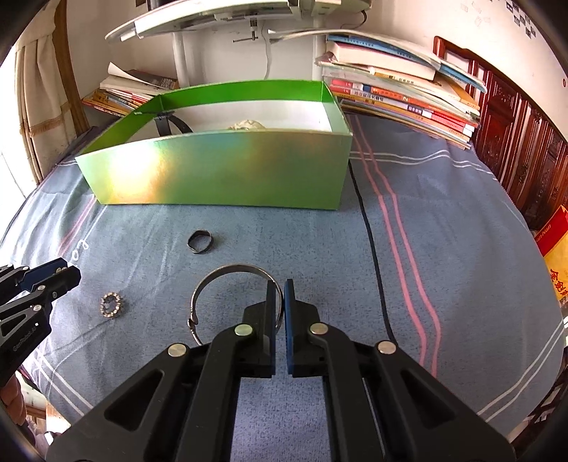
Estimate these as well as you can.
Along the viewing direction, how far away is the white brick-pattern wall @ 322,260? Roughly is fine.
not in view

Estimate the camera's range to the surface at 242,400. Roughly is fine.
9 cm

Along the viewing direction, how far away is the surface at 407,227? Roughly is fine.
18 cm

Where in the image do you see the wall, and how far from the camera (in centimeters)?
227,53, 43 cm

